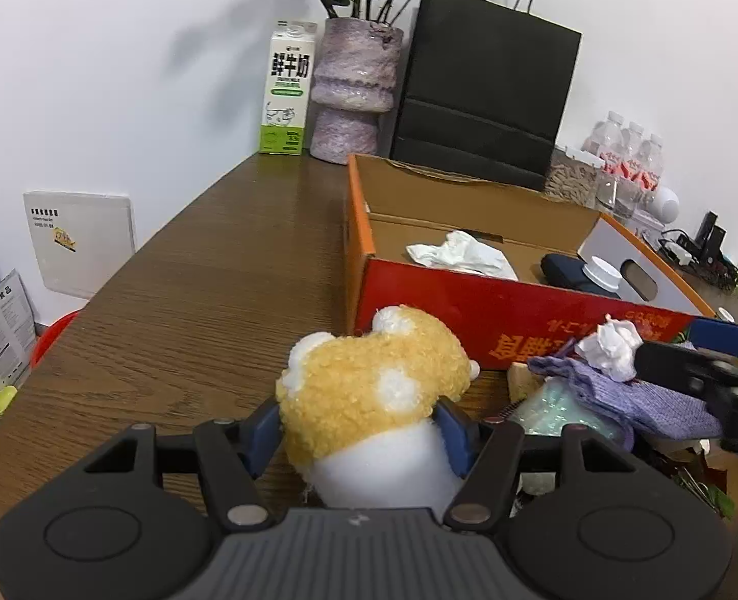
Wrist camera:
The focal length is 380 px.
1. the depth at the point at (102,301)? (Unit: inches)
9.0
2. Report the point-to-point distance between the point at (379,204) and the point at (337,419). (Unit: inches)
12.3
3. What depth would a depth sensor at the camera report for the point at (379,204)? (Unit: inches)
15.8
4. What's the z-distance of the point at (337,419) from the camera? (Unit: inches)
4.9
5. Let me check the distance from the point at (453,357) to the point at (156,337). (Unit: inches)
7.0
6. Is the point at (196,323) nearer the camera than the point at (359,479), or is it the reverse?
point at (359,479)
